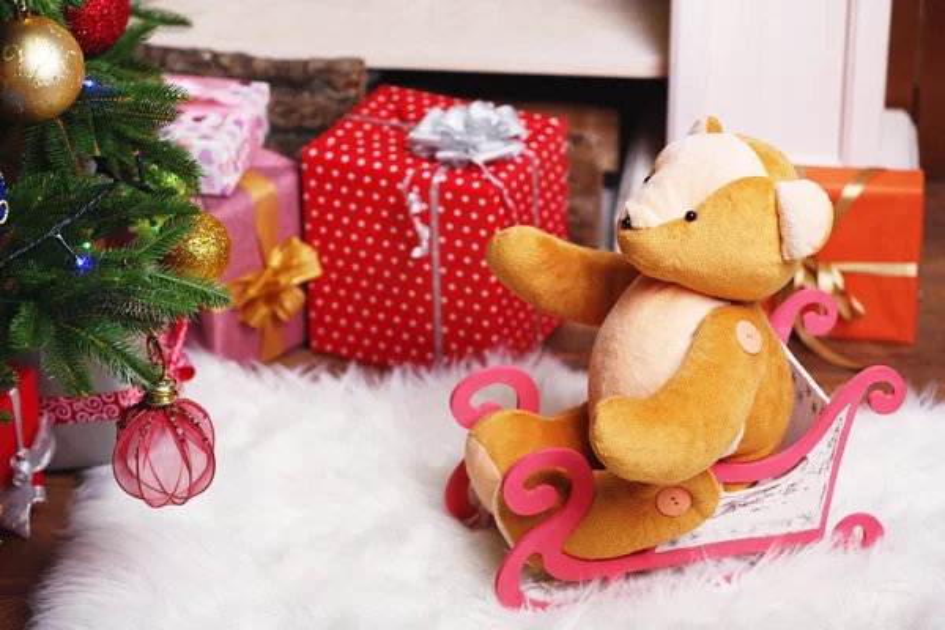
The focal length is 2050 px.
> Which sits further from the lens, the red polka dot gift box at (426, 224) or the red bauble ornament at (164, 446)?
the red polka dot gift box
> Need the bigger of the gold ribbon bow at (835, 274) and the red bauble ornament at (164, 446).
the gold ribbon bow
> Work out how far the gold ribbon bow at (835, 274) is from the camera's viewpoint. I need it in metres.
about 1.9 metres
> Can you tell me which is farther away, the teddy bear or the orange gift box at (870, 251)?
the orange gift box
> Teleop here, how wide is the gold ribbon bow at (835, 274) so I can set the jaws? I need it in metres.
about 0.1 metres
